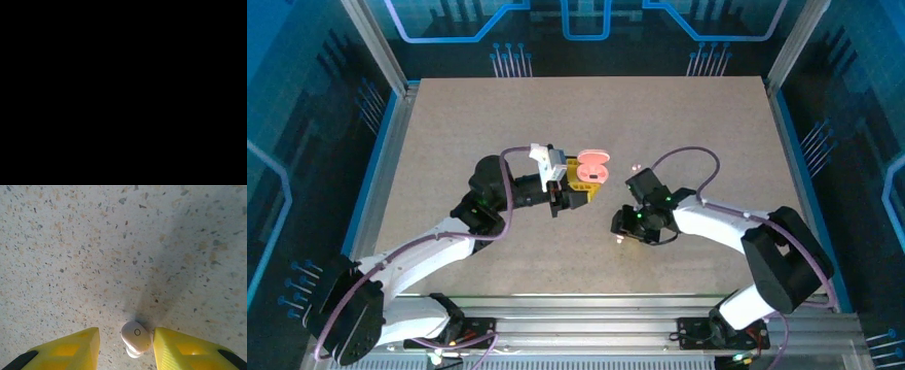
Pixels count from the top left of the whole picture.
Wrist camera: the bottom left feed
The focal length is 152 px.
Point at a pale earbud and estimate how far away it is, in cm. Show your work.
Pixel: (135, 337)
Edges: (129, 322), (142, 354)
Size in the image = sqrt((142 - 129)**2 + (354 - 322)**2) = 35 px
Physical size ~ 2.2 cm
Depth = focal length * physical size / size in the image = 152 * 2.2 / 35 = 9.6 cm
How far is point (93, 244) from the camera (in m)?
0.099
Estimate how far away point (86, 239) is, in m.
0.100
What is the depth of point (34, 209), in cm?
11.1
